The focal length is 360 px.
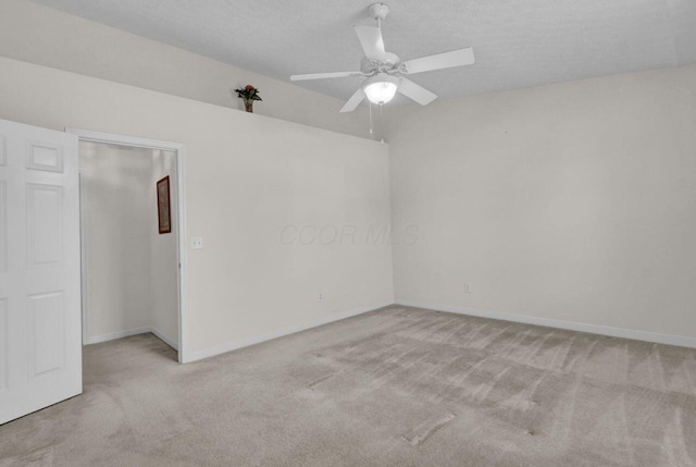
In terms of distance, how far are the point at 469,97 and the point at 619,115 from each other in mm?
1720

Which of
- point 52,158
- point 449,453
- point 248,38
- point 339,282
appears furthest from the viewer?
point 339,282

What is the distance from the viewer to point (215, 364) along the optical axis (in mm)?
3336

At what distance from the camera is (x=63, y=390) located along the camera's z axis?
8.57 feet

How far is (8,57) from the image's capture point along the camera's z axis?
2.78 meters

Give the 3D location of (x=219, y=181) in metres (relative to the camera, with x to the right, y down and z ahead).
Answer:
(-1.31, -0.53, 3.66)

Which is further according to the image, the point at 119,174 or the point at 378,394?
the point at 119,174

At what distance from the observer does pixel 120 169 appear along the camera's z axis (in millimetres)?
4445

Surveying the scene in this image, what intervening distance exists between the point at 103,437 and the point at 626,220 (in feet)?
16.2

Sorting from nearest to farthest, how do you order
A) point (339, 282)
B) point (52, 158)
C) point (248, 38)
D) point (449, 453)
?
point (449, 453) → point (52, 158) → point (248, 38) → point (339, 282)

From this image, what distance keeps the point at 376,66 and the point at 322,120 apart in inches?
100

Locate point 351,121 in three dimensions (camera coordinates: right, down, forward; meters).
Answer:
(0.06, -1.73, 5.55)

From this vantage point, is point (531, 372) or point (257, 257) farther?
point (257, 257)

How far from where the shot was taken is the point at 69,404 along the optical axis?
101 inches

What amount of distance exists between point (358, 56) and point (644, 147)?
3.12m

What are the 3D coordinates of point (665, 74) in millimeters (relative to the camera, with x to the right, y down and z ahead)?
(3215, -1610, 3654)

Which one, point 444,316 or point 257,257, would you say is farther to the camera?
point 444,316

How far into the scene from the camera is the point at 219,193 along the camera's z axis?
3.65m

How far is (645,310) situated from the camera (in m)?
3.79

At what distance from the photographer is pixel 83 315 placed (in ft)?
13.3

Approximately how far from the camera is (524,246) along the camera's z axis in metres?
4.53

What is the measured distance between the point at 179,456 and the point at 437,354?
2.32 meters

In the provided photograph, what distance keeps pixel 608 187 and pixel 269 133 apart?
381 centimetres
